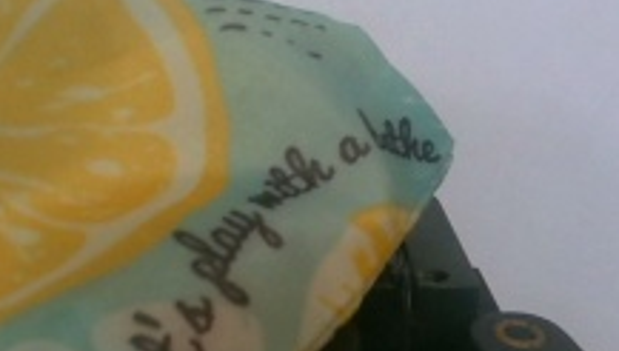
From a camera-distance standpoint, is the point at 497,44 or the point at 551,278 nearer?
the point at 551,278

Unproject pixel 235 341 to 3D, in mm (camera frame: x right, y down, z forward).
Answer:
(-7, 17, 61)

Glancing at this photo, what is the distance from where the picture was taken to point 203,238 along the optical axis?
66mm

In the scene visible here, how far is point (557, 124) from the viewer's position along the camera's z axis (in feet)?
0.550

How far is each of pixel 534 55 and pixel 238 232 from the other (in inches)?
5.40

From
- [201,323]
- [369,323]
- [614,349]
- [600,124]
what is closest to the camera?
[201,323]

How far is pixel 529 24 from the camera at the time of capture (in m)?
0.181

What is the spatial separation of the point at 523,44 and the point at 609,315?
3.12 inches

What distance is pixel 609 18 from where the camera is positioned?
18.1 centimetres

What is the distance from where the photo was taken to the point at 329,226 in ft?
0.244

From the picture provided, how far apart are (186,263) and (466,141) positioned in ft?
0.388

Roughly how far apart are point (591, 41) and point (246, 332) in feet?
0.508

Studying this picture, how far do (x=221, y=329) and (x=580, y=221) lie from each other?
0.404ft

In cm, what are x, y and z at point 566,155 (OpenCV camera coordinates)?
(6.8, -0.5, 16.4)

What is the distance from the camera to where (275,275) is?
0.067 m

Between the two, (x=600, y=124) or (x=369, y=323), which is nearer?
(x=369, y=323)

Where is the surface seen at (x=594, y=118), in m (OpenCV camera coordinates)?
(0.078, -0.016, 0.168)

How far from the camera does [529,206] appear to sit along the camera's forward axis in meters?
0.159

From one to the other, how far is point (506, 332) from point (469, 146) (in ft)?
0.325

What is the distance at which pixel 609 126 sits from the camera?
16.7cm

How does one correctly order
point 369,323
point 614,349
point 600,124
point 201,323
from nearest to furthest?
1. point 201,323
2. point 369,323
3. point 614,349
4. point 600,124

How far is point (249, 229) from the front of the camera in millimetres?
68

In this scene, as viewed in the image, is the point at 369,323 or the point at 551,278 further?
the point at 551,278
